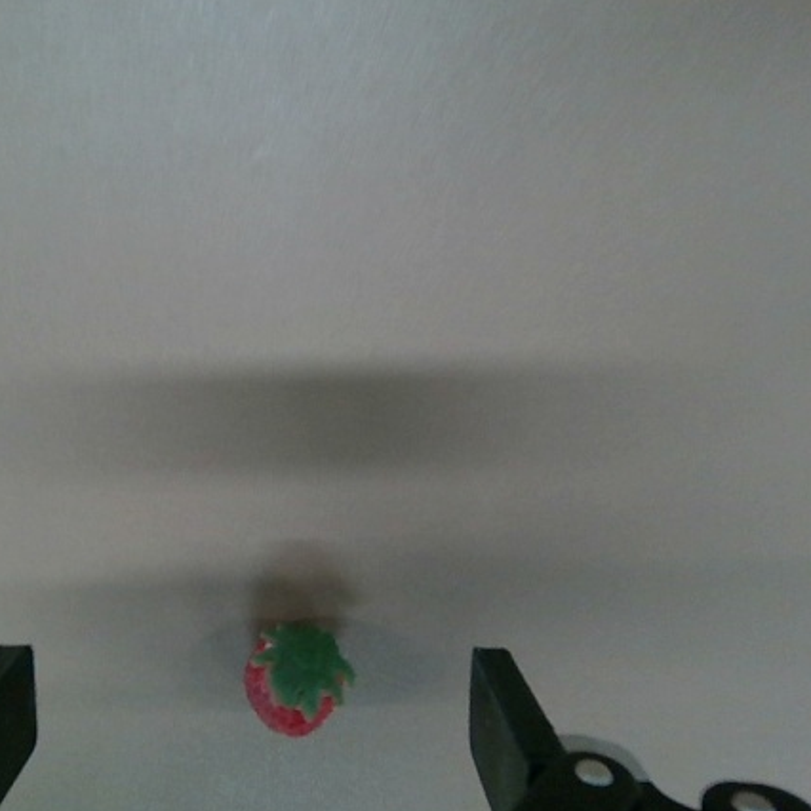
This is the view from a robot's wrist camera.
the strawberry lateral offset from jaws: right by 1 centimeter
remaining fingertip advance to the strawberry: 4 centimeters
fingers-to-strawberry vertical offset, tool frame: down by 2 centimeters
